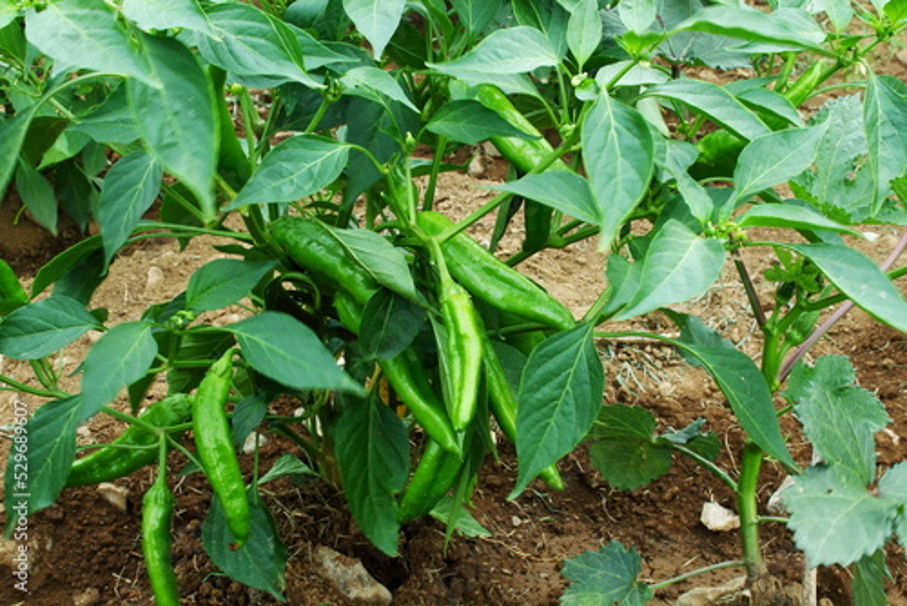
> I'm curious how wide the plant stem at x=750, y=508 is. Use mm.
14 millimetres
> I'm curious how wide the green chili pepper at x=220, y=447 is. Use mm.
23 millimetres
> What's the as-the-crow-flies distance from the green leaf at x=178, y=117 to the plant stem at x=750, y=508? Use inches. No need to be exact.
23 inches
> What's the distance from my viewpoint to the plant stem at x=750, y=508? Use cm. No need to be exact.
108 centimetres
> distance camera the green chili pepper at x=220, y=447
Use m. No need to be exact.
0.95 metres
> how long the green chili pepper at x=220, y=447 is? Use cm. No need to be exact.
12 centimetres
